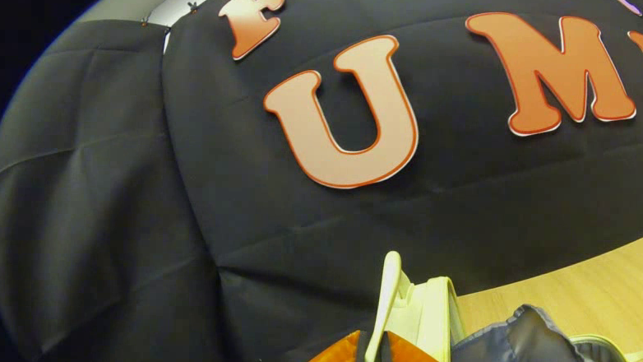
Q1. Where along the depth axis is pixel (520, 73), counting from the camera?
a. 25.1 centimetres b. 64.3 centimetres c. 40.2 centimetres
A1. c. 40.2 centimetres

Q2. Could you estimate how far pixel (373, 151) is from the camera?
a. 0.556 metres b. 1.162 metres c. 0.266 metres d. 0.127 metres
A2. a. 0.556 metres

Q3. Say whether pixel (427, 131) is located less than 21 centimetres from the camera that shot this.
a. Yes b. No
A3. b. No

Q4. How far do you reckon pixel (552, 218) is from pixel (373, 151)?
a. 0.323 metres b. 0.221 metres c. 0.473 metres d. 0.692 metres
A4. c. 0.473 metres

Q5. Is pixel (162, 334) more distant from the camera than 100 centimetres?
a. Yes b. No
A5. b. No

